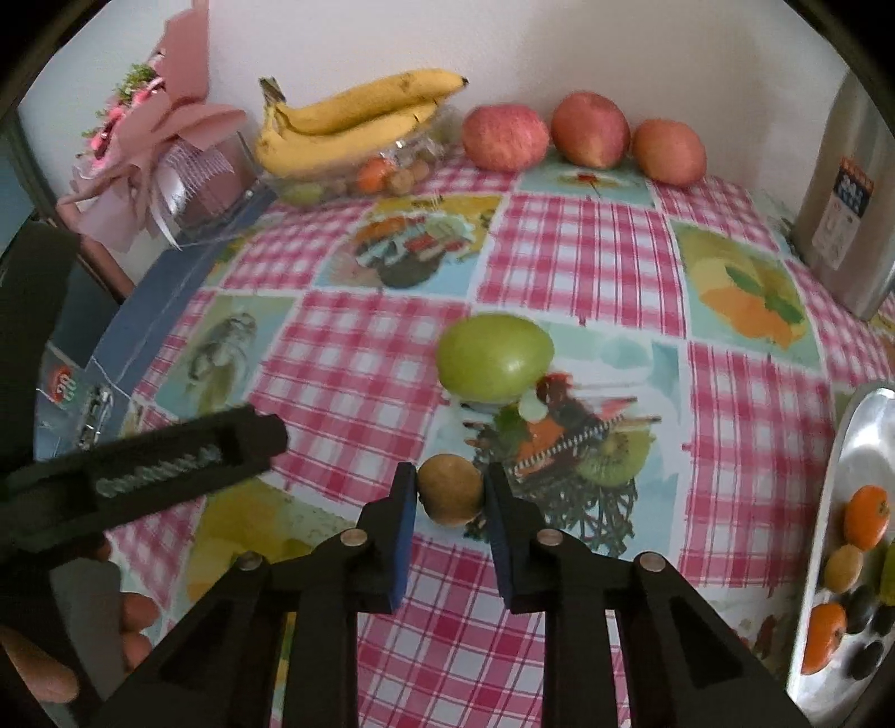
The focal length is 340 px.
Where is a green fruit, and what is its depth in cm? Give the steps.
Location: (489, 357)
Opposite edges: (437, 351), (549, 365)
Apparent size = √((549 − 437)² + (365 − 351)²) = 113 px
True size ≈ 4.8 cm
Depth = focal length × true size ÷ apparent size = 340 × 4.8 ÷ 113 = 14.4 cm
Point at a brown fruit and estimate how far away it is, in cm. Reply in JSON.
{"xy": [452, 491], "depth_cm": 11.0}
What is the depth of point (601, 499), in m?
0.127
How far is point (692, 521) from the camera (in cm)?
11.1
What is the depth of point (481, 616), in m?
0.113
